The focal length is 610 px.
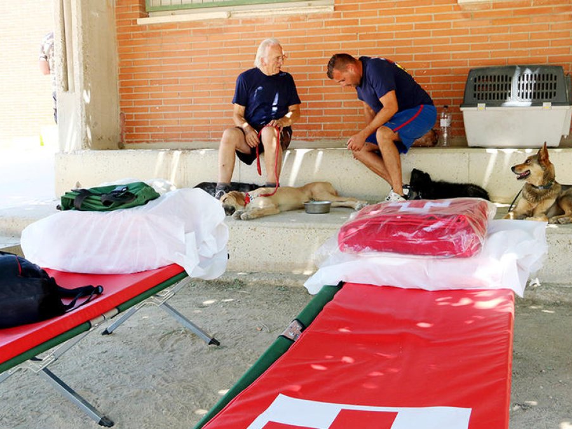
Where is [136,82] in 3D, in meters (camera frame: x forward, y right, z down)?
(7.42, -1.83, -1.61)

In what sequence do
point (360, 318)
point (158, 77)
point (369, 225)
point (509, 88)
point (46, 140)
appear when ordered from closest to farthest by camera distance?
1. point (360, 318)
2. point (369, 225)
3. point (509, 88)
4. point (158, 77)
5. point (46, 140)

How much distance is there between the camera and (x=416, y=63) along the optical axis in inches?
257

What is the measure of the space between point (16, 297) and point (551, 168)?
152 inches

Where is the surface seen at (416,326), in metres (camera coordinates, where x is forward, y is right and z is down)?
(2.55, 0.54, 0.47)

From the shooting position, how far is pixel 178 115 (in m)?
7.34

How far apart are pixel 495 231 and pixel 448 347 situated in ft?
3.72

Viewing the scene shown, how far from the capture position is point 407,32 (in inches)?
256

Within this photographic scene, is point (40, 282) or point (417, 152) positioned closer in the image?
point (40, 282)

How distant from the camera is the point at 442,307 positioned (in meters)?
2.73

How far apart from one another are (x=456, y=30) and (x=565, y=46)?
1064mm

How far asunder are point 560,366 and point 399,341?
1.46 meters

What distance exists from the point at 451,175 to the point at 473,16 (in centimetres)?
176

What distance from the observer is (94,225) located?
3563 millimetres

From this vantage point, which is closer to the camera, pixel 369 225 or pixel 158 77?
pixel 369 225

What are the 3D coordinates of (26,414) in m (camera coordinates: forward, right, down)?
(2.94, -1.26, 0.97)

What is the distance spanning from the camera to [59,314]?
2.79 metres

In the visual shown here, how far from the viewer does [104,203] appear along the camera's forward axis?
3.67 metres

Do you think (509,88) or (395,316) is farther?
(509,88)

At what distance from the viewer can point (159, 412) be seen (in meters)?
2.96

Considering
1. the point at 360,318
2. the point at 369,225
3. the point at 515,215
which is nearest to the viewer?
the point at 360,318

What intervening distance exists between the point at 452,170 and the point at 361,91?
117 cm

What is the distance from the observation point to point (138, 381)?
331 centimetres
